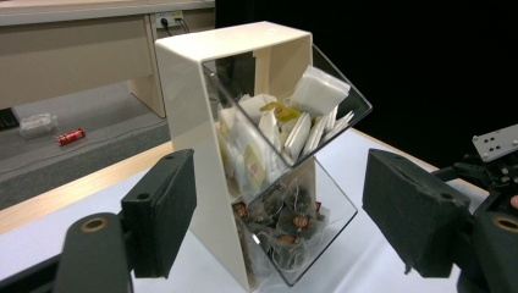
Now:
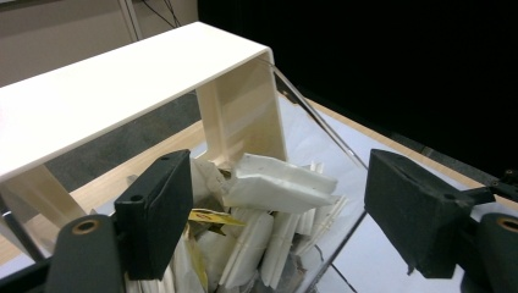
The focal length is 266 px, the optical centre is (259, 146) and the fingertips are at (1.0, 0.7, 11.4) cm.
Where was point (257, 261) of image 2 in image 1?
[303, 141]
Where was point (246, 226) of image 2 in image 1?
[299, 118]
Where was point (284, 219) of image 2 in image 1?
[317, 121]
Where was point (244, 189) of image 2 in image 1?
[305, 87]
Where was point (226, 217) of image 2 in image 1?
[289, 112]
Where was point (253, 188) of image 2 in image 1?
[309, 87]
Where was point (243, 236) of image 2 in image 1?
[297, 123]
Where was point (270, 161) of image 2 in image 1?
[319, 72]
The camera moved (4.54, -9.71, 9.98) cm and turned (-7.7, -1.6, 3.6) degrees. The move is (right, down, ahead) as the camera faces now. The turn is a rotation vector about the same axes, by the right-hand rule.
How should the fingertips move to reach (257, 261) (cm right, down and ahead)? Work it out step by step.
In image 1: (303, 141)
Lens distortion: small
Corrected for the turn = (303, 141) rotated by (7.7, 1.6, -3.6) degrees = (310, 102)
Parallax in y = 102 - 261 = -159 px
Pixels from centre = 102 - 146 = -44 px
Depth = (focal length * move down - pixels from centre * move ahead) / parallax = (266 * (-9.71) - (-44) * 9.98) / (-159) = (-2582.86 - (-439.12)) / (-159) = -2143.74 / (-159) = 13.5 cm
Right of the camera = (x - centre x) * depth / focal length = (257 - 259) * 13.5 / 266 = -0.1 cm
Down from the camera = (y - centre y) * depth / focal length = (261 - 146) * 13.5 / 266 = 5.8 cm
From the fingertips = (right, down, depth) - fingertips = (-0.1, 5.8, 13.5) - (1.0, 0.7, 11.4) = (-1.1, 5.1, 2.1) cm
Between the fingers? no
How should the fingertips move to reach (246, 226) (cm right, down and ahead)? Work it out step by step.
In image 1: (299, 118)
Lens distortion: small
Corrected for the turn = (299, 118) rotated by (7.7, 1.6, -3.6) degrees = (305, 78)
Parallax in y = 78 - 226 = -148 px
Pixels from centre = 78 - 146 = -68 px
Depth = (focal length * move down - pixels from centre * move ahead) / parallax = (266 * (-9.71) - (-68) * 9.98) / (-148) = (-2582.86 - (-678.64)) / (-148) = -1904.22 / (-148) = 12.9 cm
Right of the camera = (x - centre x) * depth / focal length = (246 - 259) * 12.9 / 266 = -0.6 cm
Down from the camera = (y - centre y) * depth / focal length = (226 - 146) * 12.9 / 266 = 3.9 cm
From the fingertips = (right, down, depth) - fingertips = (-0.6, 3.9, 12.9) - (1.0, 0.7, 11.4) = (-1.6, 3.2, 1.5) cm
Between the fingers? no
